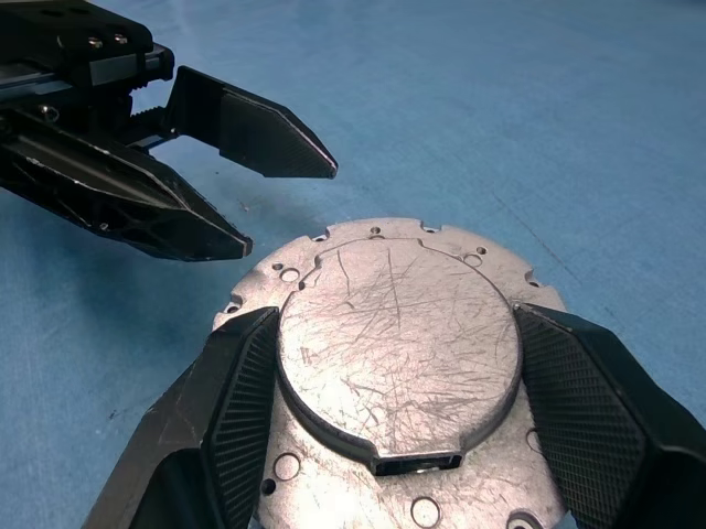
Input: Estimate the distance from the camera to the lid seen at column 398, row 364. Report lengths in inches. Number only.
Output: 3.6
Input: Which is farther from the spot the photo was taken from, point column 386, row 492 or point column 210, row 118?
Output: point column 210, row 118
Input: Distance of point column 177, row 105 relative to the lid seen at column 398, row 364? Report lengths in inches. Number only.
Output: 5.4
Input: How far does the camera sit from point column 274, row 272? Report lengths in inches. Number only.
Output: 4.6
